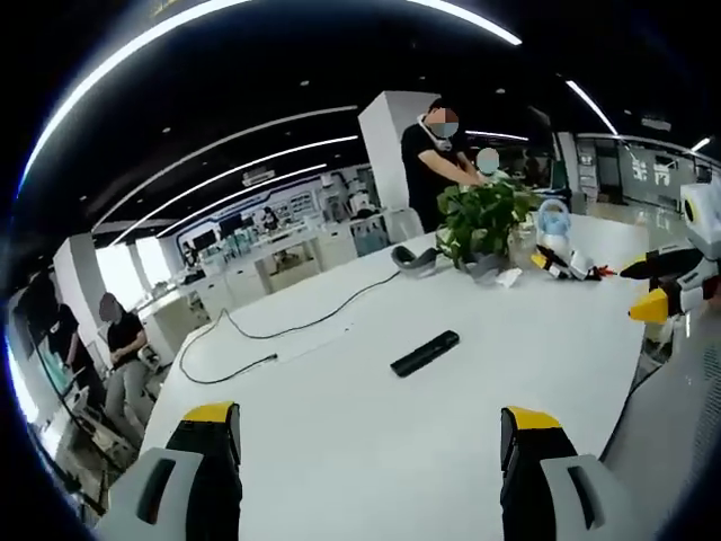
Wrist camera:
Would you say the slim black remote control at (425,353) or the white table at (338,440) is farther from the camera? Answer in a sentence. Comparing how far the slim black remote control at (425,353) and the white table at (338,440) are from the camera, the farther is the slim black remote control.
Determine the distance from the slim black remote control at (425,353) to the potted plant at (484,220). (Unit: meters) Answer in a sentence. The Euclidean distance from the slim black remote control at (425,353) to the potted plant at (484,220) measures 0.44 metres.
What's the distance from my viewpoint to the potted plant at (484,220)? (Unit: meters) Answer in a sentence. The potted plant at (484,220) sits 0.63 metres from the camera.
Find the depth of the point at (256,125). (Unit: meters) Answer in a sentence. The point at (256,125) appears at a camera distance of 2.51 metres.
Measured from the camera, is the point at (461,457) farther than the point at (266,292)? no
